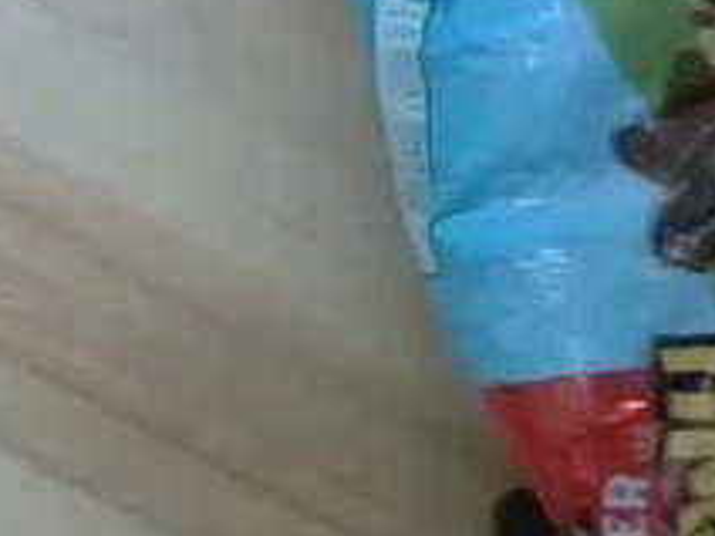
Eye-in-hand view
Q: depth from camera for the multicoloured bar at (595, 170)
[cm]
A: 7.8 cm, roughly.
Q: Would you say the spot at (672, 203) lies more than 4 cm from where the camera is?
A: Yep
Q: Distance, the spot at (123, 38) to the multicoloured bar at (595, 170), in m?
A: Around 0.052 m.
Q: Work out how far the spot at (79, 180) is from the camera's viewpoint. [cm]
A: It's 11.3 cm away.
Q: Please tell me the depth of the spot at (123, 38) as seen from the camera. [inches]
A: Somewhere near 4.4 in.
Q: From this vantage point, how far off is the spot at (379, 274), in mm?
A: It's roughly 107 mm from the lens.
